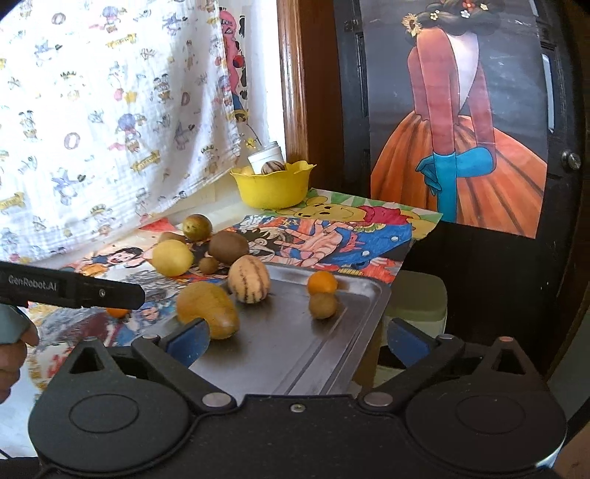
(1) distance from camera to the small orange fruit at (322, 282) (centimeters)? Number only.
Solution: 29.0
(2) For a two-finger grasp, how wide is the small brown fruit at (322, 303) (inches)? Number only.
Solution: 1.1
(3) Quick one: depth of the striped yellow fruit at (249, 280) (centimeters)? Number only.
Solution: 29.4
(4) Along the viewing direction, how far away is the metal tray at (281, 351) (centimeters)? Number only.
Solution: 23.6
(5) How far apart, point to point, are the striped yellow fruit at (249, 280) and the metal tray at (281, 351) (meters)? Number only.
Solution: 0.091
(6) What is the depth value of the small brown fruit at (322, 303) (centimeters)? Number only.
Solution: 26.6
